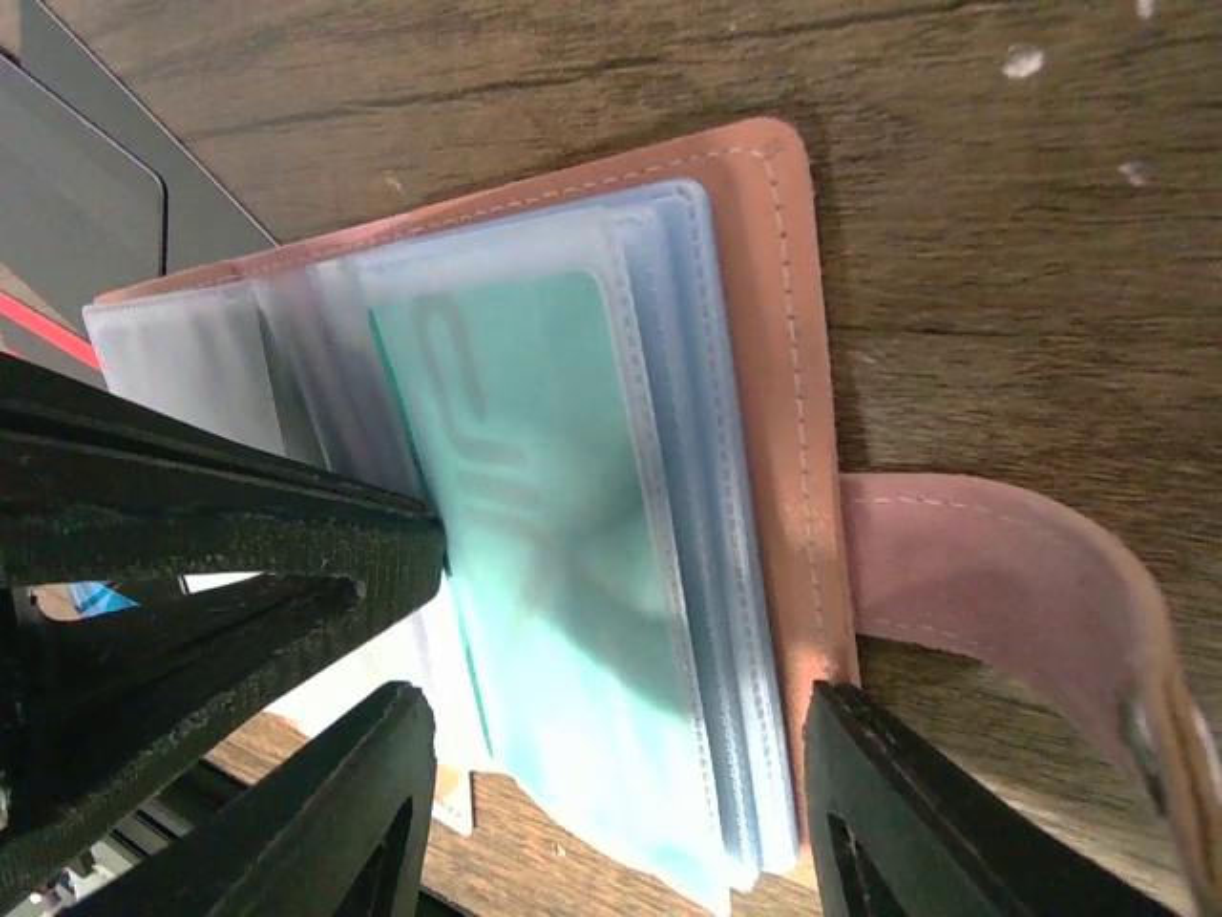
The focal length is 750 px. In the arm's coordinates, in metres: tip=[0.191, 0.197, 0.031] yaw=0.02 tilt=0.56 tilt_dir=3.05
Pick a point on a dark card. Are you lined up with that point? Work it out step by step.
Dark card: at (77, 191)
Where the gripper would land: (641, 703)
Error right in the image ≈ -0.148 m
Error up in the image ≈ 0.063 m
Image right, in the arm's axes = (cos(yaw), sin(yaw)) = (cos(0.02), sin(0.02)) = (1.000, 0.020)
Image up, in the arm's axes = (-sin(yaw), cos(yaw)) = (-0.020, 1.000)
Move = error right * image right + error up * image up = -0.148 * (1.000, 0.020) + 0.063 * (-0.020, 1.000) = (-0.149, 0.060) m
Target = tip + move = (0.191, 0.197) + (-0.149, 0.060) = (0.042, 0.257) m
Length of the move = sqrt((-0.149)^2 + 0.060^2) = 0.161 m
Lined up (within 0.02 m)? 0.161 >= 0.02, so no
